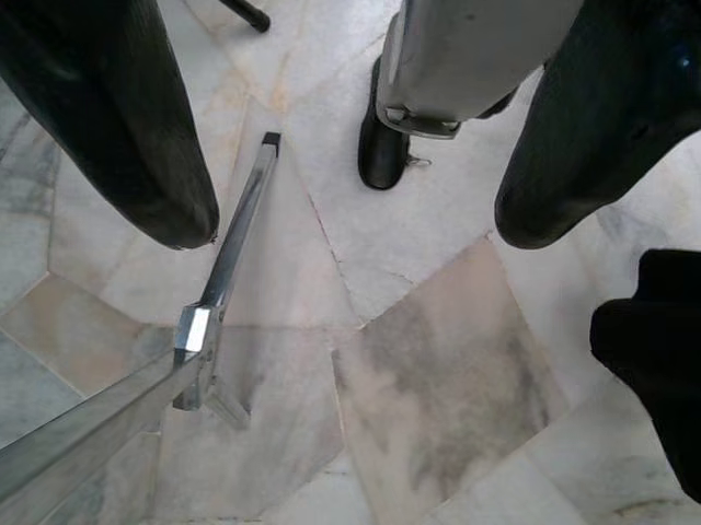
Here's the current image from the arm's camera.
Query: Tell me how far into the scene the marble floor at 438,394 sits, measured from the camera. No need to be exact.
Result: approx. 65 centimetres
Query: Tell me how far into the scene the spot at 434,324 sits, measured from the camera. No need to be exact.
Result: approx. 64 centimetres
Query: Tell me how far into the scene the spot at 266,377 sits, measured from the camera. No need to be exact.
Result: approx. 63 centimetres
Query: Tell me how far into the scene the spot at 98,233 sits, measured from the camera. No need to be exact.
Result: approx. 61 centimetres
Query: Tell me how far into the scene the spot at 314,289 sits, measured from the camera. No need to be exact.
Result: approx. 63 centimetres
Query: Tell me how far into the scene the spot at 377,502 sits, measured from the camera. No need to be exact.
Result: approx. 66 centimetres
